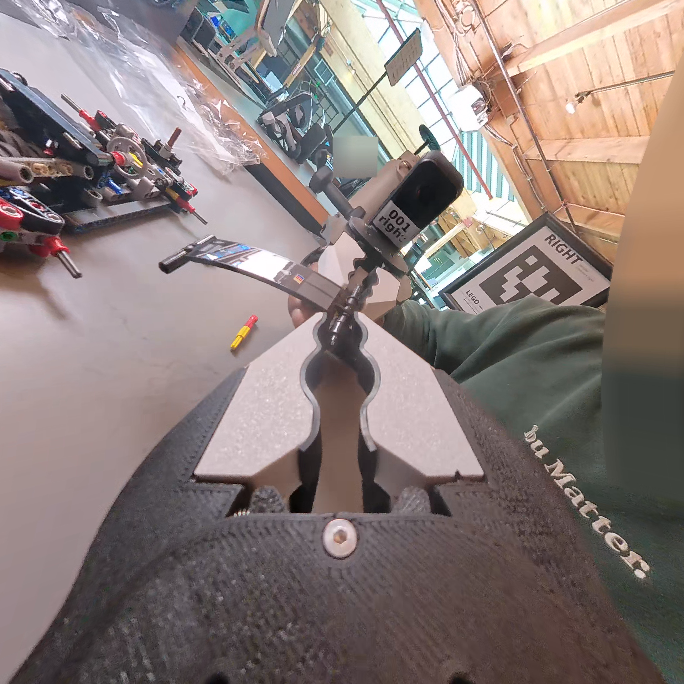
Okay, the point at (478, 442) versus the point at (195, 37): which one's closer to the camera?
The point at (478, 442)
Distance of the curved black strip at (240, 260) from the lens (inches)? No need to be exact.
About 6 in
Say how far the curved black strip at (240, 260) is from the point at (135, 216). Measure in inches. No need to be exact.
About 6 in
